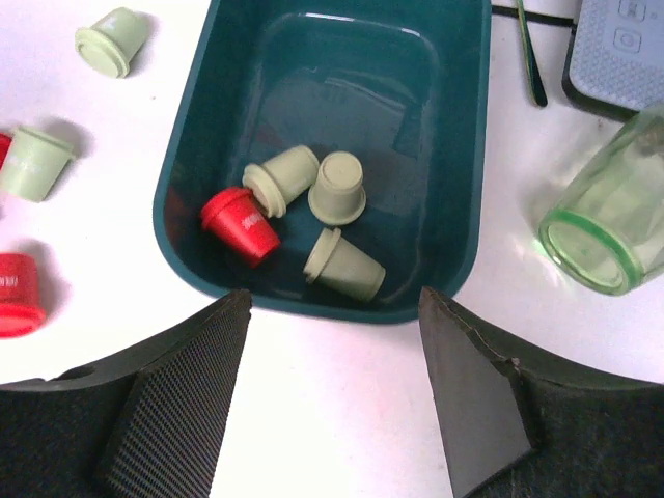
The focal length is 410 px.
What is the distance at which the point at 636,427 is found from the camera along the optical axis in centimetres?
4.8

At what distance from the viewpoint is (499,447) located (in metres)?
0.08

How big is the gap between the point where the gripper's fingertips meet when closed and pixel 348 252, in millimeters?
90

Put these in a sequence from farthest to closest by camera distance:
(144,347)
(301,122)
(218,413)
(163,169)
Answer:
(301,122) > (163,169) > (218,413) > (144,347)

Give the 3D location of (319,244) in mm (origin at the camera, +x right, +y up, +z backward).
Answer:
(-9, 4, -234)

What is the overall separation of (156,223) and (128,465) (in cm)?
15.2

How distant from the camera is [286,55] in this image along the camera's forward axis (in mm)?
299

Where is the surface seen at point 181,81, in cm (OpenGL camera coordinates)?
(-11.2, 12.4, -29.4)

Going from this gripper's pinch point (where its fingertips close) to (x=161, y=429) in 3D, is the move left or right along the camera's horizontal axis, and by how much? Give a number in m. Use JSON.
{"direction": "left", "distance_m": 0.027}

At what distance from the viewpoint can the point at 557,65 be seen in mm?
312

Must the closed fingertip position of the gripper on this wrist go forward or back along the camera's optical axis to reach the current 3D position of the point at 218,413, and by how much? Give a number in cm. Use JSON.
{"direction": "back", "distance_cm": 3.7}

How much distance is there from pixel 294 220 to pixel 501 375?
203mm

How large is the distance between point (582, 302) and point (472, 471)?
0.22 meters

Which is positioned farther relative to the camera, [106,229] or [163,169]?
[106,229]

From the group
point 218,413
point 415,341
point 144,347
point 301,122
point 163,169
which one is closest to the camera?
point 144,347

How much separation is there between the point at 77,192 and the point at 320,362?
0.644 ft

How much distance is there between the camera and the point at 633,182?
0.22 meters

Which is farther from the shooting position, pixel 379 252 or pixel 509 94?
pixel 509 94

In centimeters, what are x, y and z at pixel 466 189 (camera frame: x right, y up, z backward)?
(7.1, 3.4, -22.1)

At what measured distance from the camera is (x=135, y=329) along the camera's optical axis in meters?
0.25

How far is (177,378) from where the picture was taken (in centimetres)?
8.3

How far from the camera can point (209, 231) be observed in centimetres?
24.2

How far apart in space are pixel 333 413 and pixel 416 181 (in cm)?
16.0

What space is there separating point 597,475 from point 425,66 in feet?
0.98

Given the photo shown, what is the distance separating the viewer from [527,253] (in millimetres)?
273

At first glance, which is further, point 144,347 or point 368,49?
point 368,49

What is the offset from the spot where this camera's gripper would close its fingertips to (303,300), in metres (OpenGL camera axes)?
(-0.014, -0.012, -0.102)
